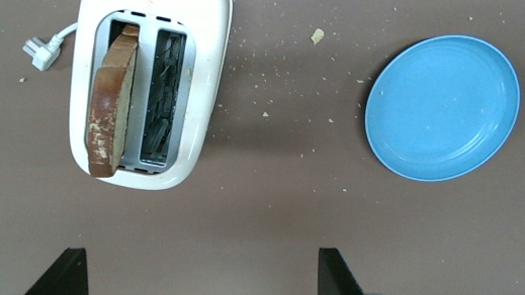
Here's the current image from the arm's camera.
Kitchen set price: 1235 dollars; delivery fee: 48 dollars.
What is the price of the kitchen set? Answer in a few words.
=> 1235 dollars
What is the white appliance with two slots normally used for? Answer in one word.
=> Toasting
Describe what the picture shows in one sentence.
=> A white toaster with a slice of bread in one slot sits on a brown, crumb-strewn surface near a blue plate, with two dark gripper fingers at the bottom edge.
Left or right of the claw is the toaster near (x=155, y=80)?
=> Left
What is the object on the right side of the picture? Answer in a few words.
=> A blue plate
